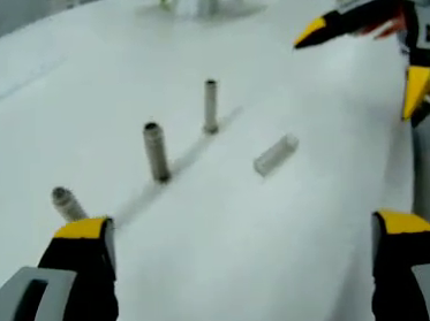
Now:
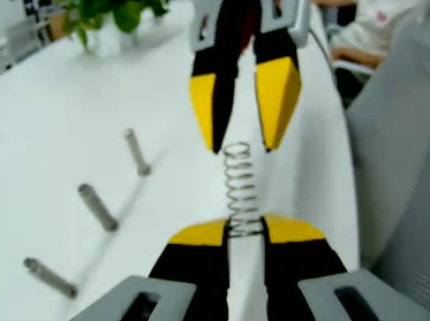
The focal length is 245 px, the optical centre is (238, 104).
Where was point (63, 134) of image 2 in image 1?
[128, 74]
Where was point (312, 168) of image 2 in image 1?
[379, 169]
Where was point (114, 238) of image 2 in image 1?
[164, 189]
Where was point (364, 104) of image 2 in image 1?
out of view
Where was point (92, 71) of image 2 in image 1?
[165, 26]
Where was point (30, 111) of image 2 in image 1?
[94, 46]
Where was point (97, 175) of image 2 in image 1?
[159, 121]
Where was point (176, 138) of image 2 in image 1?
[251, 106]
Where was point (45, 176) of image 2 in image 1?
[99, 109]
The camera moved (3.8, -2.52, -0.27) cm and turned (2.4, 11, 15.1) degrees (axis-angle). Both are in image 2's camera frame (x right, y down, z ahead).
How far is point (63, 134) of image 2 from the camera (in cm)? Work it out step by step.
In image 1: (128, 74)
Lens distortion: too large to triangulate
Depth by eye ≈ 31.4 cm
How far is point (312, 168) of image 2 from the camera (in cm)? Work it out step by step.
In image 1: (379, 169)
Lens distortion: too large to triangulate
Depth by eye ≈ 24.6 cm
